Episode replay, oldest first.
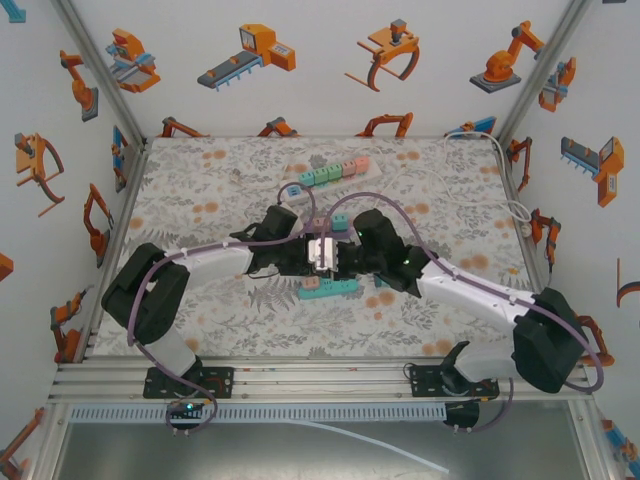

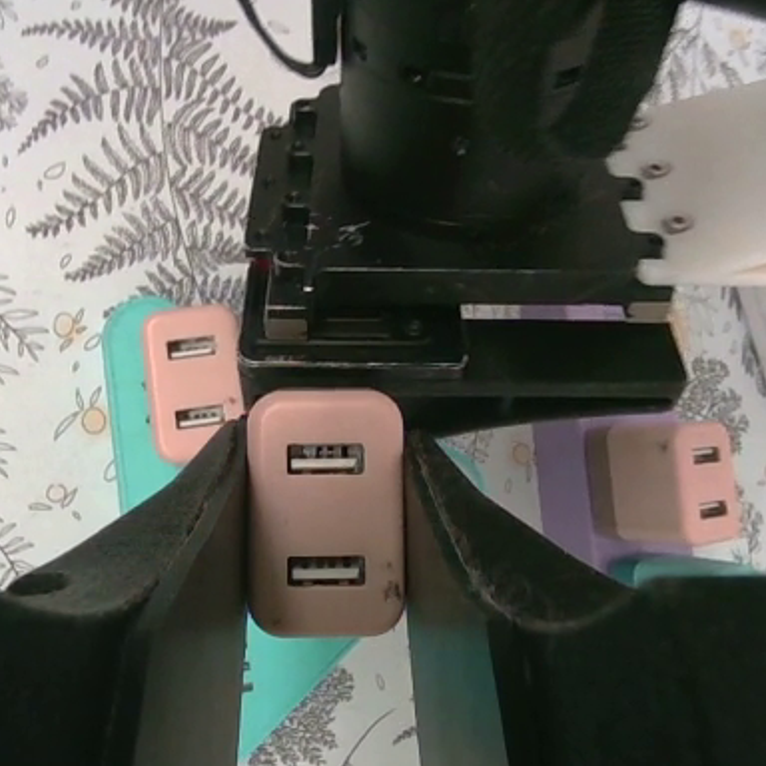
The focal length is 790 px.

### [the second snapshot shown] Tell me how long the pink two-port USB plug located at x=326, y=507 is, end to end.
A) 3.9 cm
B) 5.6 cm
A

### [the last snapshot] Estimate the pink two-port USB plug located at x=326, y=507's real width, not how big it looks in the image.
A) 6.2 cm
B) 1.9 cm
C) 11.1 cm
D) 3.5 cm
B

